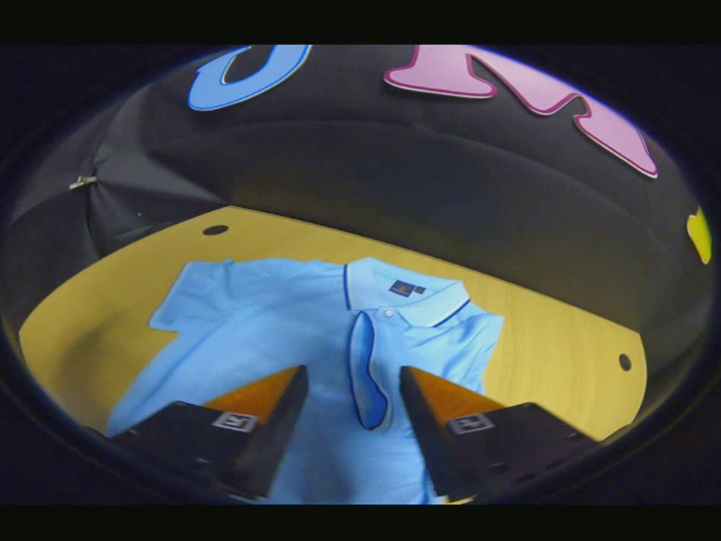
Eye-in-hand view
What distance is pixel (502, 227) from the camera at? A rough figure will do. Tell me briefly. About 27 cm.
Pixel (514, 258) — depth? A rough figure will do. Tell me briefly. Depth: 30 cm.
How far off is pixel (438, 306) from pixel (514, 258)? A rough figure will do. Tell me briefly. Best guess: 16 cm.
Say the depth of pixel (462, 430). A rough figure will do. Tell me briefly. About 6 cm from the camera.
Tell me which of pixel (488, 384) and pixel (314, 182) sits nearer to the lens. Tell me briefly. Pixel (488, 384).
distance from camera to pixel (520, 406)? A rough figure will do. Tell me briefly. About 6 cm from the camera.
Give me the range from the camera to pixel (438, 306). A rough figure will do. Tell me briefly. Maybe 27 cm.
What is the true 3D distance from pixel (314, 182) to pixel (462, 430)? A rough figure will do. Tell me briefly. The distance is about 41 cm.
